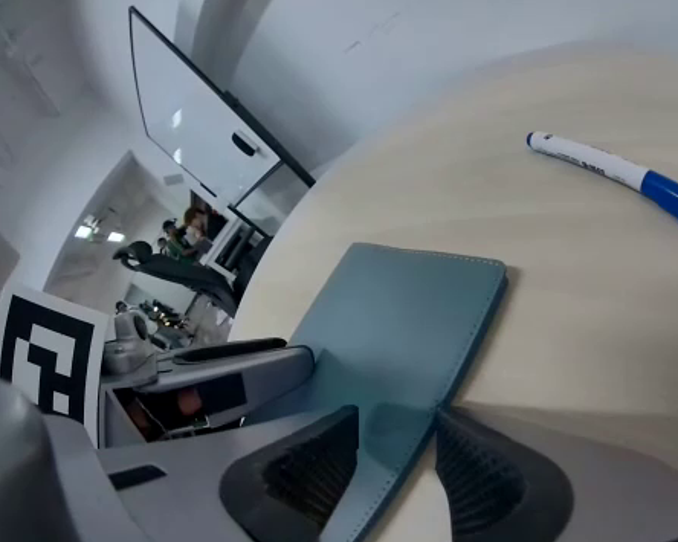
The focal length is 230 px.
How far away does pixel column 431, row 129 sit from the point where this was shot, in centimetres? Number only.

34.0

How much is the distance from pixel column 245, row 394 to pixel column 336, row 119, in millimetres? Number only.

1132

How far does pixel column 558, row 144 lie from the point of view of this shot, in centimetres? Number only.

11.6

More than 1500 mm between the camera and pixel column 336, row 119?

no

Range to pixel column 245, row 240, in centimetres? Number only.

122.8

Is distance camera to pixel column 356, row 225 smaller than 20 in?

yes

